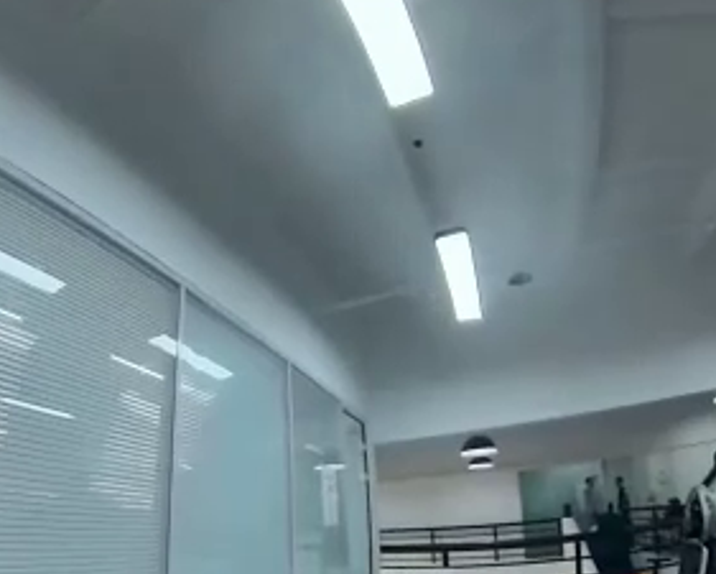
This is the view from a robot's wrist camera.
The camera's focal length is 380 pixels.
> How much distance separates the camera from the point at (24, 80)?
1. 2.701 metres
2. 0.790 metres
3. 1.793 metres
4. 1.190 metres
4.
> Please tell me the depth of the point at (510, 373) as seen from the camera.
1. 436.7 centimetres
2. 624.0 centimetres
1.
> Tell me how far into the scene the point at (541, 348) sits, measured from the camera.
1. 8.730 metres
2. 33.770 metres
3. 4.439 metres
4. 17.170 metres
3.
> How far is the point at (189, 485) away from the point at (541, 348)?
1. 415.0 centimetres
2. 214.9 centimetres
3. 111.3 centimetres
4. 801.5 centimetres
1.
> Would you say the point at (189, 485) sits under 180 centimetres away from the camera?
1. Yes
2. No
1.
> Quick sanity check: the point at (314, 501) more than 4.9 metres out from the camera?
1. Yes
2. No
2.
